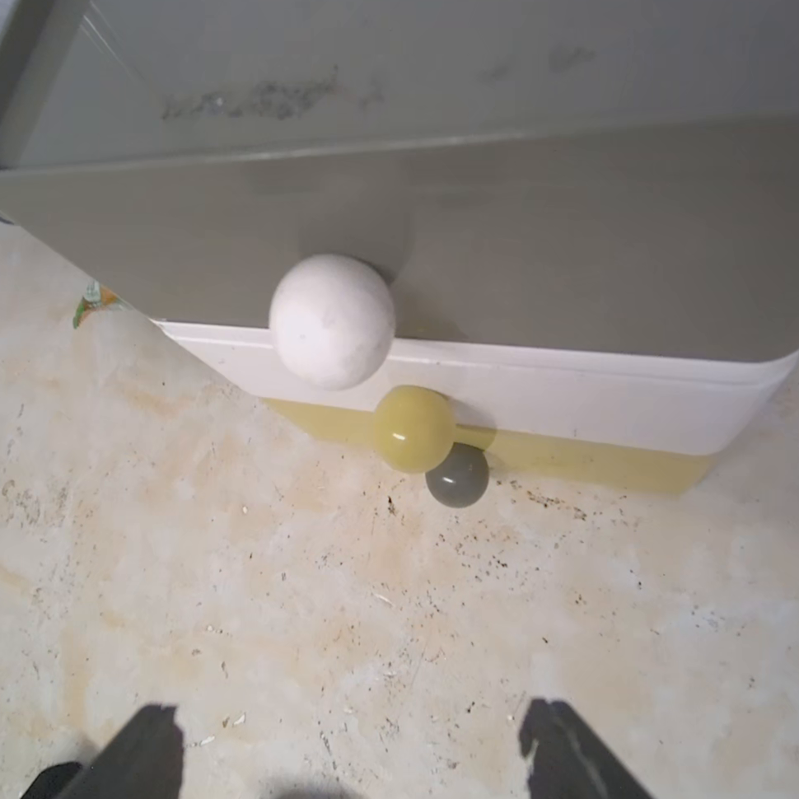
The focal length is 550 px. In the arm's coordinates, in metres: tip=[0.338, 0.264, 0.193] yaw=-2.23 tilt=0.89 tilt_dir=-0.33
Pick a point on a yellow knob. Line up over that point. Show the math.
Yellow knob: at (415, 423)
Going straight down, the gripper lands at: (503, 660)
Offset right in the picture ≈ -0.008 m
Offset up in the picture ≈ 0.072 m
Picture right, in the arm's axes = (cos(yaw), sin(yaw)) = (cos(-2.23), sin(-2.23)) = (-0.612, -0.790)
Picture up, in the arm's axes = (-sin(yaw), cos(yaw)) = (0.790, -0.612)
Move = offset right × picture right + offset up × picture up = -0.008 × (-0.612, -0.790) + 0.072 × (0.790, -0.612) = (0.062, -0.038) m
Target = tip + move = (0.338, 0.264) + (0.062, -0.038) = (0.400, 0.226) m
Distance to move = √(0.062² + (-0.038)²) = 0.073 m
Lined up already (within 0.02 m)? 0.073 ≥ 0.02, so no
